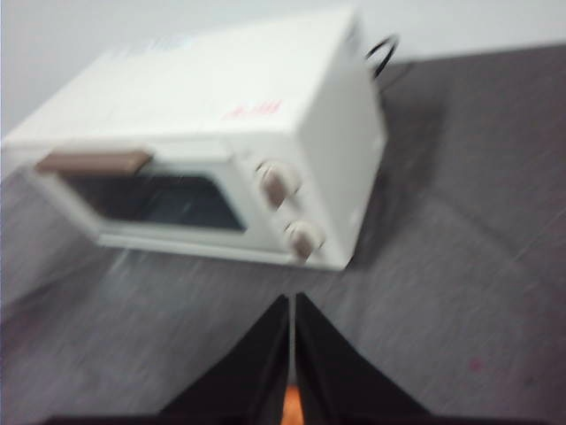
Operator: Teleop check — nudging the hand 30 cm forward, would it still be short of the knob seen at x=279, y=181? Answer yes or no.
Robot: No
Operator: Teleop check — nudging the hand 10 cm forward, would it still be short of the handle seen at x=95, y=163? Answer yes or no.
Robot: Yes
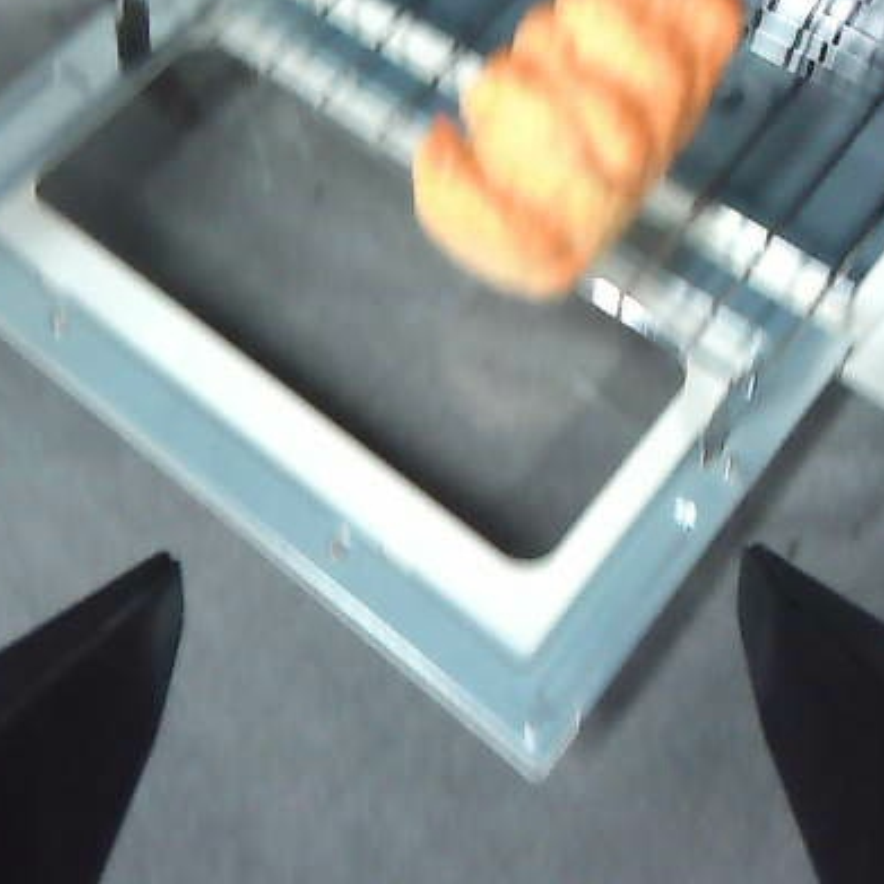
Operator: Teleop check — nudging the hand 6 cm forward, would it still be short of the bread seen at x=579, y=114? Answer yes or no.
Robot: Yes
Operator: Teleop check — nudging the hand 14 cm forward, would it still be short of the oven seen at x=374, y=374? Answer yes or no.
Robot: Yes
